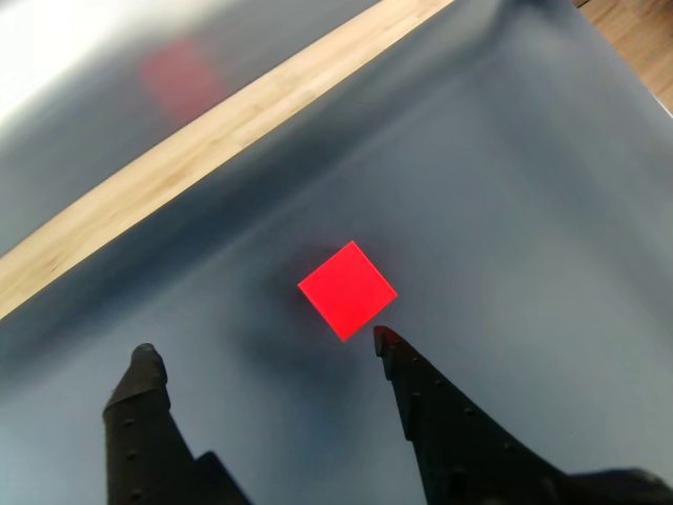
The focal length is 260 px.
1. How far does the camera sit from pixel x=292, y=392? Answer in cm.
14.4 cm
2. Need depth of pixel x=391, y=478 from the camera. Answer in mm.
143 mm
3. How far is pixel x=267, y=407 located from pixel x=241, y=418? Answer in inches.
0.6 in
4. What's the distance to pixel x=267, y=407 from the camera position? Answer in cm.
14.3 cm
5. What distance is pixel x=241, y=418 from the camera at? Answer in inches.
5.6 in
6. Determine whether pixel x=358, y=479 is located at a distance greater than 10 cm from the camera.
yes
